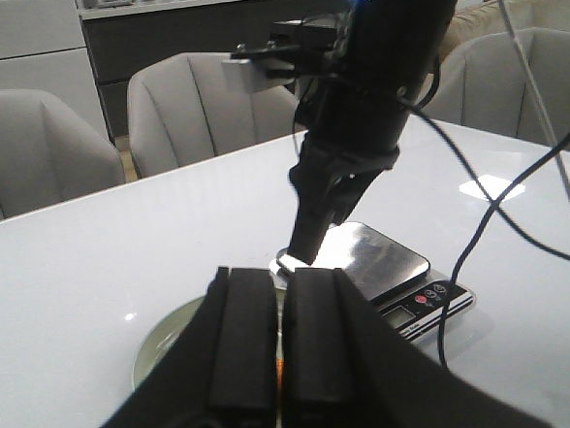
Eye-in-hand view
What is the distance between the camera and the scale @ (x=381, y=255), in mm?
Estimated at 560 mm.
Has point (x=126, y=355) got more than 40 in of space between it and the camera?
No
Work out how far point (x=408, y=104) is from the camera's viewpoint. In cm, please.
Looks like 29.5 cm.
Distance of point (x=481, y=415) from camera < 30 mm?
No
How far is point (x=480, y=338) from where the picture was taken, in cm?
Estimated at 48.6 cm.
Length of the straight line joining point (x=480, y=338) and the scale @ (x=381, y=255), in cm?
Around 13.3 cm.
